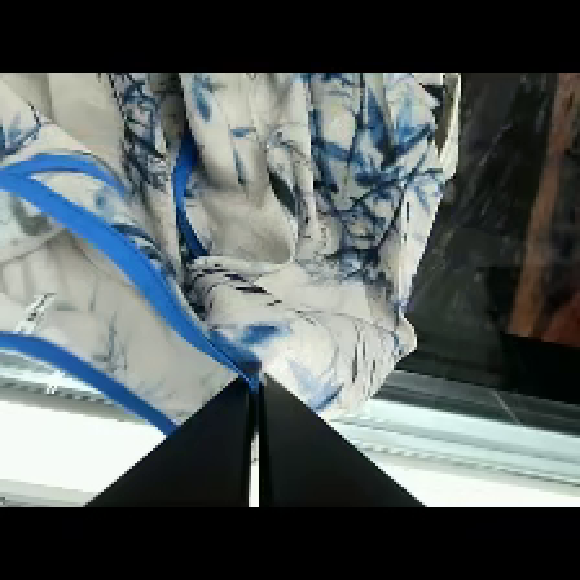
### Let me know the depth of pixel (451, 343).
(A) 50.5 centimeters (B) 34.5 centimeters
A

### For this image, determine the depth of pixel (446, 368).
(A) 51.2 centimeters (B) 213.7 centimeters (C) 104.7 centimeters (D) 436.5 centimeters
A

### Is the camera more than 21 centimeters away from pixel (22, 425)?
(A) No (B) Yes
B

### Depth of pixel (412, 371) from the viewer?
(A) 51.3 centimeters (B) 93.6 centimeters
A

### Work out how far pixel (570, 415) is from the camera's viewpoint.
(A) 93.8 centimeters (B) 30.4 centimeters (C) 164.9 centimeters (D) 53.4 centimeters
D

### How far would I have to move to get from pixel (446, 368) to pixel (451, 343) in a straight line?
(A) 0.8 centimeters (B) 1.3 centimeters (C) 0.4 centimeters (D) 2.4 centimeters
D

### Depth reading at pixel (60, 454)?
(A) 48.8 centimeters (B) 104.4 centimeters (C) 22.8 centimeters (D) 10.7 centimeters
A

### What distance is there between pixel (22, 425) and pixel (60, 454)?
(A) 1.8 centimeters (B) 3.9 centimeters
B

